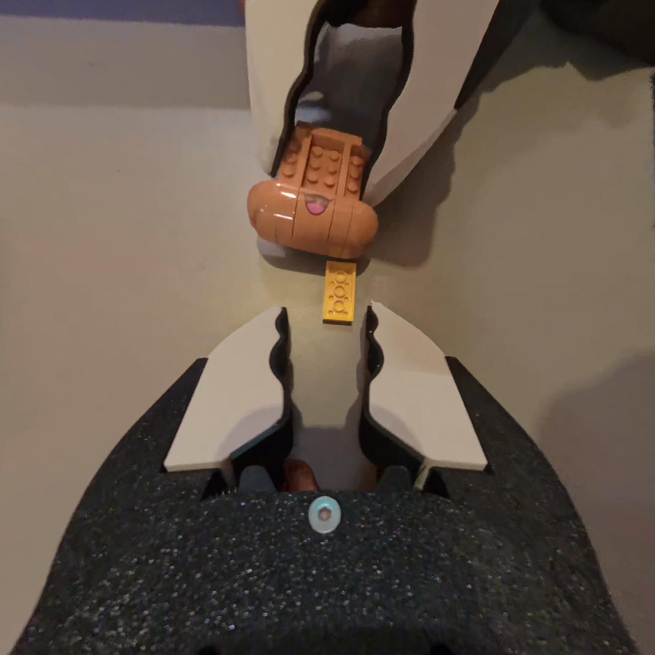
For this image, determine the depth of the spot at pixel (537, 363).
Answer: Somewhere near 6.0 in.
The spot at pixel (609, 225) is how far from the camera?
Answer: 6.8 in or so.
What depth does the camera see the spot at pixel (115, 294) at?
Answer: 5.6 in.
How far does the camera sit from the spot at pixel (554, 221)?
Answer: Estimated at 6.7 in.
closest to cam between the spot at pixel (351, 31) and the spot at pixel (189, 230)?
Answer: The spot at pixel (189, 230) is closer.
